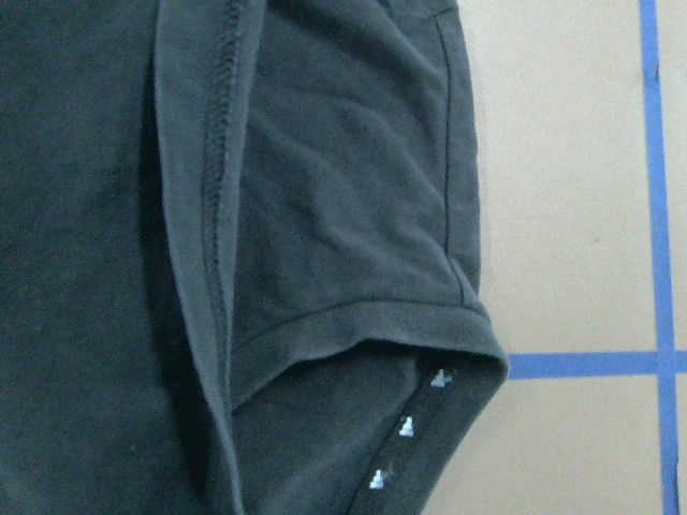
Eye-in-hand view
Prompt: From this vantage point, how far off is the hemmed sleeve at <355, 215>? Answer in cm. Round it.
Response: 18 centimetres

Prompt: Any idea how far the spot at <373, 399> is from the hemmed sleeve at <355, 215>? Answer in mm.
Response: 65 millimetres

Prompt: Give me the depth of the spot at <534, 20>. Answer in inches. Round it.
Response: 9 inches

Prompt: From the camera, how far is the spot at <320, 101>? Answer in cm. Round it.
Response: 18 centimetres

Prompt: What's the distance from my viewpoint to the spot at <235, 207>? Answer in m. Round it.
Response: 0.17 metres

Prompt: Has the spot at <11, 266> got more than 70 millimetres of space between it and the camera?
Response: Yes

